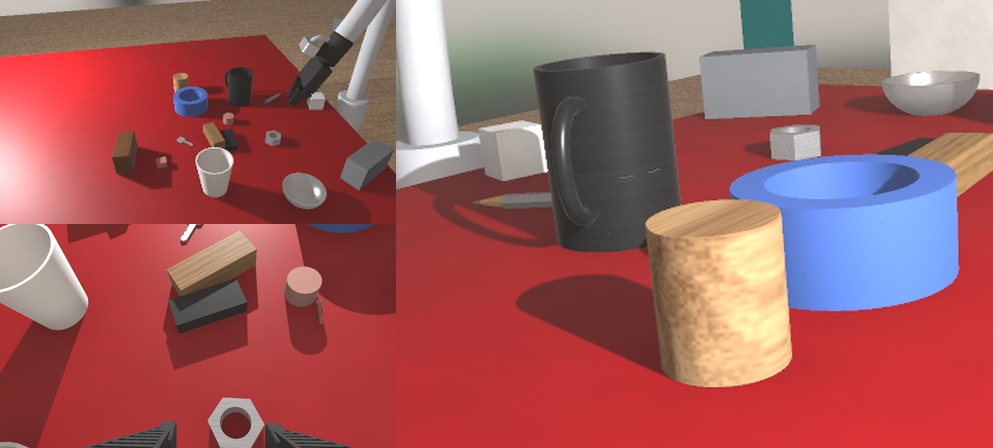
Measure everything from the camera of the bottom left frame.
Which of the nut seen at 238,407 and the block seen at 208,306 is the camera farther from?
block
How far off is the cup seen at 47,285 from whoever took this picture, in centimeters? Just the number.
25.4
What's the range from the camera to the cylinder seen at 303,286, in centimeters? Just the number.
27.3
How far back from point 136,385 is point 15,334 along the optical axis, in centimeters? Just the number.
4.6
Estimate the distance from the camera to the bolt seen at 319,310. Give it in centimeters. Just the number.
28.1
